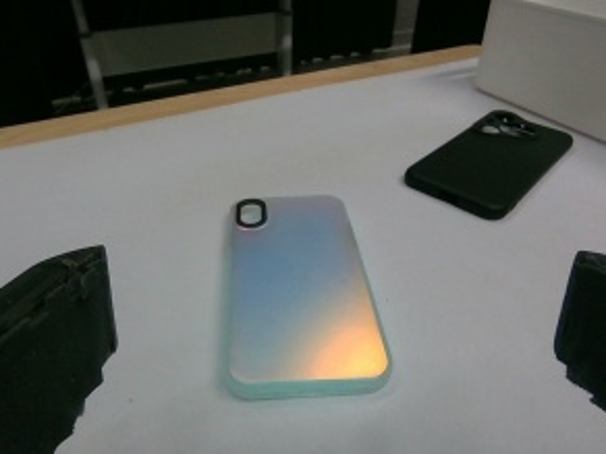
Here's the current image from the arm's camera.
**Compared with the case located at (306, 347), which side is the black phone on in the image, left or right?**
Right

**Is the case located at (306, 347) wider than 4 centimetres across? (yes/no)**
Yes

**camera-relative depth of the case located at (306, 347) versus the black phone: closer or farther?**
Closer

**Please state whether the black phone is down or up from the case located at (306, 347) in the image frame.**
Up

